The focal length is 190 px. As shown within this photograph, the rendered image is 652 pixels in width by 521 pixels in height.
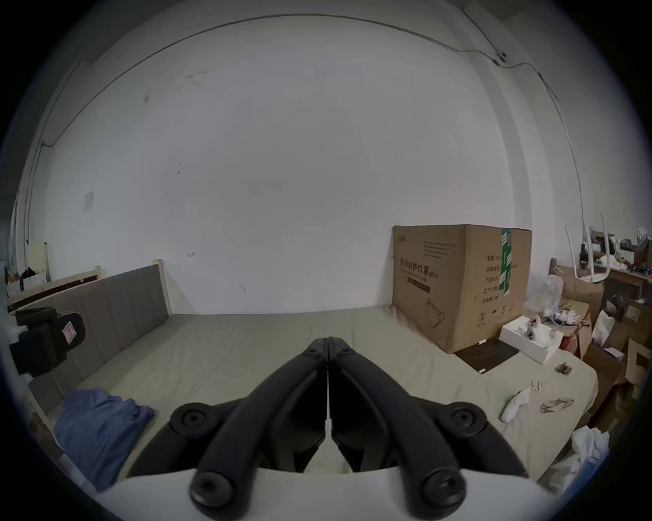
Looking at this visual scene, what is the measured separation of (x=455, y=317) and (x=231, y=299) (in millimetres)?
1161

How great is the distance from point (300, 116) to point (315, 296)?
1.113 metres

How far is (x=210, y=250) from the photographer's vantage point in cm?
102.1

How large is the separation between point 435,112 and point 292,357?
70.12 inches

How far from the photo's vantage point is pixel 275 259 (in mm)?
1074

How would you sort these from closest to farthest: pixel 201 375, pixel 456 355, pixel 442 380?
pixel 442 380, pixel 201 375, pixel 456 355

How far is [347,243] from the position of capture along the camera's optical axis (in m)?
1.107

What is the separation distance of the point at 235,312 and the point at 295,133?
1144 mm

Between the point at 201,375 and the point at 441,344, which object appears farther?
the point at 441,344

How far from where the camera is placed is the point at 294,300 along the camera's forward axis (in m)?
1.118

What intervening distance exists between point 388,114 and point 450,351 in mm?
1383

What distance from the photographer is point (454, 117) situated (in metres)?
1.006

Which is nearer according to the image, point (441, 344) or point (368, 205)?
point (441, 344)

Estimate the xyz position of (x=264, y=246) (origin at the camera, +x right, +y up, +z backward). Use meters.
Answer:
(-0.349, 0.084, -1.056)

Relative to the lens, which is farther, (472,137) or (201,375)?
(472,137)

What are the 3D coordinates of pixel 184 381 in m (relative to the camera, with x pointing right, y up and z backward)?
(-0.487, -0.416, -0.459)

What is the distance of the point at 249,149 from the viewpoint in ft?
3.149

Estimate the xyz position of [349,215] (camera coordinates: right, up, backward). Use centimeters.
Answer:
(13.7, 26.3, -108.4)

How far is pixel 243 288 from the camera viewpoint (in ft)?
3.527

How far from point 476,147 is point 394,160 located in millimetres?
846

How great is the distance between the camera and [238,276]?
1063mm

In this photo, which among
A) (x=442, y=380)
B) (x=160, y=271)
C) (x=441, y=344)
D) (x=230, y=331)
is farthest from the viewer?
(x=160, y=271)

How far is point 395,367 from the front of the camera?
577mm
